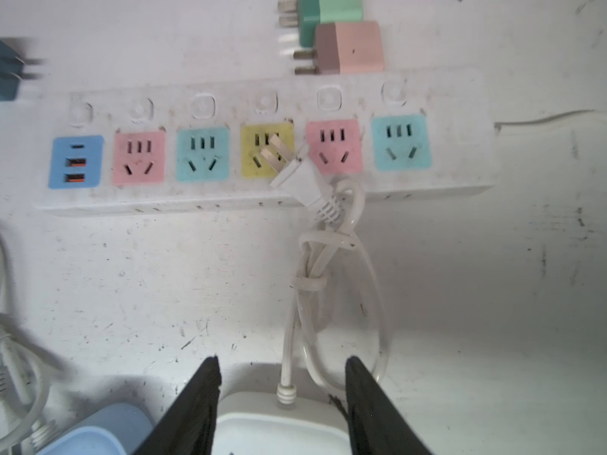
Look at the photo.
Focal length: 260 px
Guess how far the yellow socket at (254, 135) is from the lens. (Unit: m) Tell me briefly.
Depth: 0.161 m.

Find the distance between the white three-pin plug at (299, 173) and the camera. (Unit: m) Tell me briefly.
Roughly 0.136 m.

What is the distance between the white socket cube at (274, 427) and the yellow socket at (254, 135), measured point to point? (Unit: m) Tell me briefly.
Roughly 0.158 m.

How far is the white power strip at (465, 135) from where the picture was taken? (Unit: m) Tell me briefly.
That's 0.167 m.

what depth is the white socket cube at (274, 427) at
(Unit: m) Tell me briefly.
The depth is 0.138 m.

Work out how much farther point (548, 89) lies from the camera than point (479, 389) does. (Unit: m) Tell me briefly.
By about 0.033 m.

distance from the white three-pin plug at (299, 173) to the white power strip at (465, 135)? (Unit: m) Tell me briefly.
Around 0.110 m, point to point.

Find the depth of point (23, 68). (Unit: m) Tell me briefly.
It's roughly 0.194 m from the lens.

